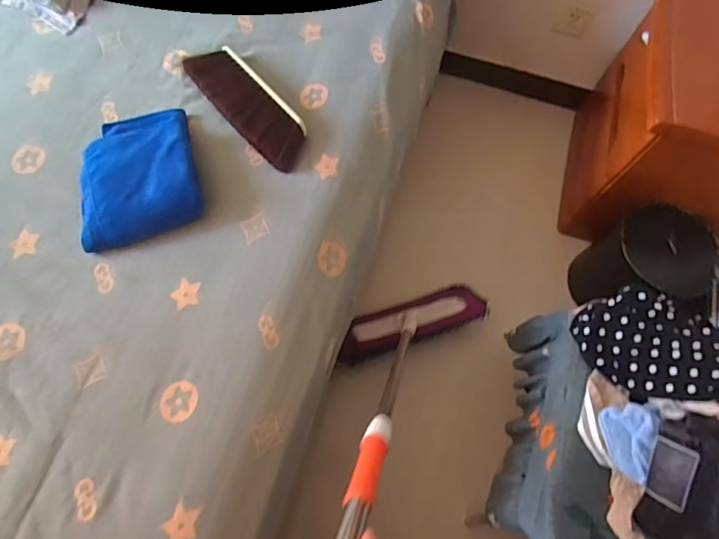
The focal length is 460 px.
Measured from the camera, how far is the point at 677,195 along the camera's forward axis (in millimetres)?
1186

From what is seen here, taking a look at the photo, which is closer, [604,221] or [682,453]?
[682,453]

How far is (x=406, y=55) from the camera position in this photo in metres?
0.940

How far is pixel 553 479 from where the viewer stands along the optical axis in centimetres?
71.8

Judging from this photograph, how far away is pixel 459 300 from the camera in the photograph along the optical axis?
118.7cm

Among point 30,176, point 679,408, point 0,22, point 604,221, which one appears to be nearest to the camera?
point 679,408

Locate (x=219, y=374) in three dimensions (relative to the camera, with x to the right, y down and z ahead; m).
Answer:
(-0.209, 0.156, 0.691)

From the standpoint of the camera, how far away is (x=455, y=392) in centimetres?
116.6

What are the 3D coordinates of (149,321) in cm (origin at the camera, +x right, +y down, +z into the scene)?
(-32.7, 8.2, 72.2)

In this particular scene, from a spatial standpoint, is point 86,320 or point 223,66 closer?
point 86,320

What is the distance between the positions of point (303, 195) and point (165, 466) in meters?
0.469

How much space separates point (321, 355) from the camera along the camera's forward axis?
75.8 cm

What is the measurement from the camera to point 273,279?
2.472 feet

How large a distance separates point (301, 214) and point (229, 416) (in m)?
0.346

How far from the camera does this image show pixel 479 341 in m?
1.151

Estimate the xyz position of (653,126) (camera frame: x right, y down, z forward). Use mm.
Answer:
(574, -280, 908)

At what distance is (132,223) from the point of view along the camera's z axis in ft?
2.475

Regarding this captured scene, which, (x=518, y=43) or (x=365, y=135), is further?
(x=518, y=43)

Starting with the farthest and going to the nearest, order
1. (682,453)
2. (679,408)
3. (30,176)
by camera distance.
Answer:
(30,176), (679,408), (682,453)

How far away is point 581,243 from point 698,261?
0.293 meters

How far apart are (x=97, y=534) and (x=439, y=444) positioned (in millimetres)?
777

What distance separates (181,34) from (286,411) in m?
0.794

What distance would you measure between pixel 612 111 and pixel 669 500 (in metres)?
0.931
